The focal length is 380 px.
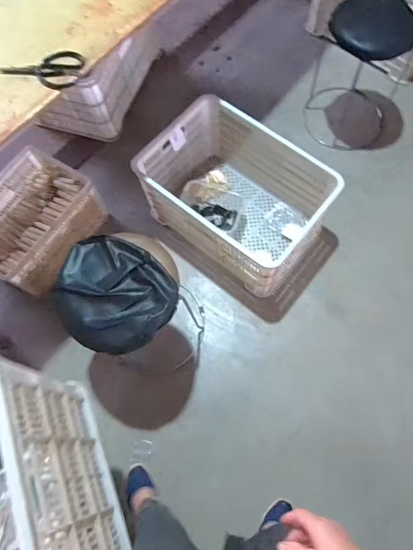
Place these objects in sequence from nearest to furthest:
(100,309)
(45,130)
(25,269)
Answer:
1. (100,309)
2. (25,269)
3. (45,130)

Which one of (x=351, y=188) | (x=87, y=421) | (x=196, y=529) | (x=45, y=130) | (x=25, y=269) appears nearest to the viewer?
(x=87, y=421)

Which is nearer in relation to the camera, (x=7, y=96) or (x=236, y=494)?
(x=7, y=96)

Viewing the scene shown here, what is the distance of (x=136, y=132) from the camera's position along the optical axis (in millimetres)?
1823

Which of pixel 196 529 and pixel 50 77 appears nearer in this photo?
pixel 50 77

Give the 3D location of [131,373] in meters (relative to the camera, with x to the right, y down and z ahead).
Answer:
(-0.253, 0.339, 1.322)

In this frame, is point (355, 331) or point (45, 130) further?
point (45, 130)

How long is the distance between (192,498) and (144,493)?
0.506 ft

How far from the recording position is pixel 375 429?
131.9 cm

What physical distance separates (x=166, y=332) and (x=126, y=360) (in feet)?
0.551

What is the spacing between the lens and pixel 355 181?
155.1cm

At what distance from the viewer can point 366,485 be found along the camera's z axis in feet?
4.164

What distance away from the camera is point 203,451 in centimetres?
128.0

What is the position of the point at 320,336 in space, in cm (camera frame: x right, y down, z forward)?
(44.1, 23.6, 141.6)

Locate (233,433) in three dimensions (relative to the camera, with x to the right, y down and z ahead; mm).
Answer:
(98, 552, 1312)

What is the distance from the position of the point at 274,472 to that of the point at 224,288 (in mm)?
679

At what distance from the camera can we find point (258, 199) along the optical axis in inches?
61.73

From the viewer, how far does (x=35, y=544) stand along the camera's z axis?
475 millimetres

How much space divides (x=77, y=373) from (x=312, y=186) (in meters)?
1.095

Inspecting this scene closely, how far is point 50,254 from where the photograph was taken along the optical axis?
4.657 ft

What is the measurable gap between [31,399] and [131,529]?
712mm

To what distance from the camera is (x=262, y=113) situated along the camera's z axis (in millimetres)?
2041

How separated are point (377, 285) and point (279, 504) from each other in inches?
33.31
